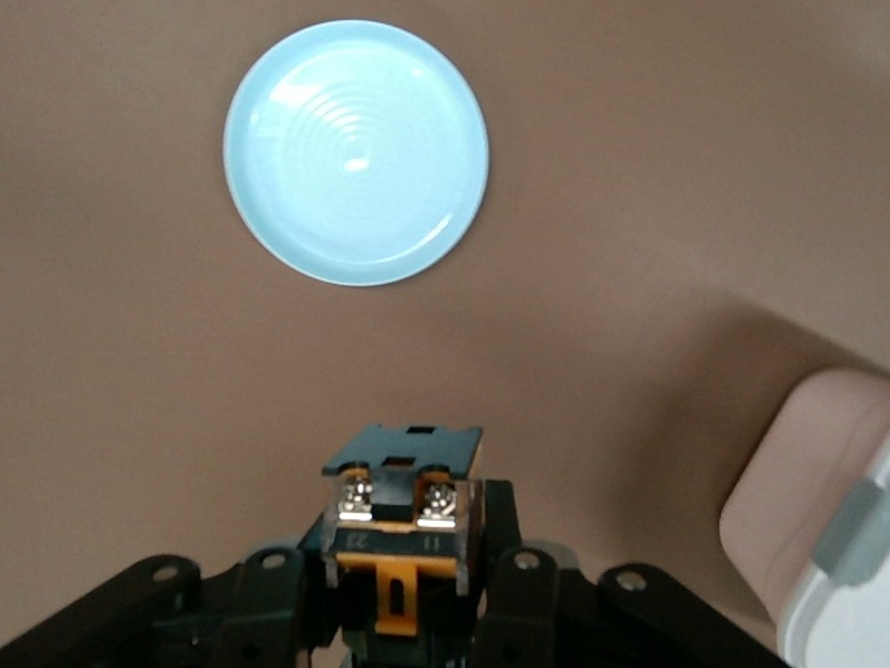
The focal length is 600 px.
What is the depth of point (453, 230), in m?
0.449
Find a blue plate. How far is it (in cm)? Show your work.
Location: (357, 134)
Endpoints: (355, 20), (355, 284)
Span in the image = 284 − 20 = 264 px
Physical span ≈ 18.6 cm
Depth = focal length × physical span / span in the image = 600 × 18.6 / 264 = 42.3 cm
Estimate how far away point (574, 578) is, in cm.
12.1
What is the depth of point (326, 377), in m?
0.474
